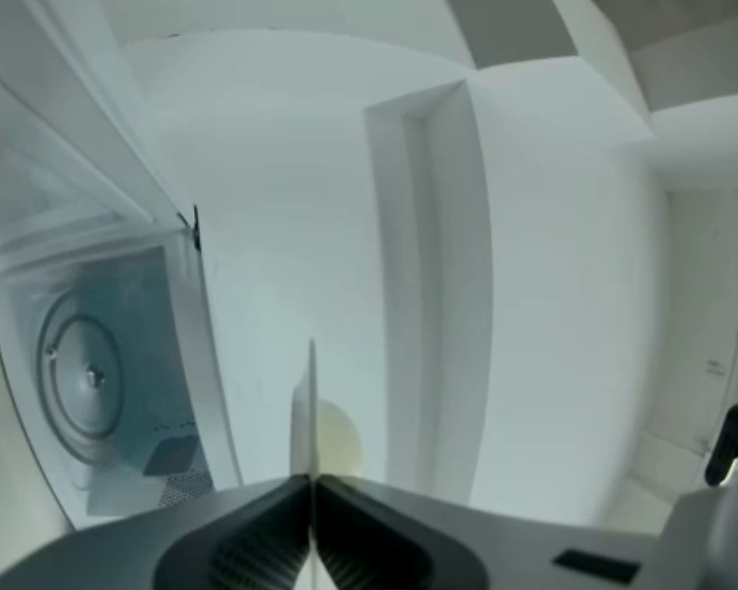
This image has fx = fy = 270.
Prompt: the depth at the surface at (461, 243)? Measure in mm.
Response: About 583 millimetres.

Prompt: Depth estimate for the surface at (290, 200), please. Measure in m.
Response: The depth is 0.513 metres.

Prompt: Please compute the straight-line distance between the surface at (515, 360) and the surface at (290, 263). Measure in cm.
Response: Around 50.1 centimetres.

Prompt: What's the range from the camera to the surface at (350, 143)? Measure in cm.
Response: 56.3 centimetres, roughly.

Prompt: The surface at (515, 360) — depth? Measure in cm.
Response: Looks like 54.4 centimetres.

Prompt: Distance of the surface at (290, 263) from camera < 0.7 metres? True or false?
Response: true

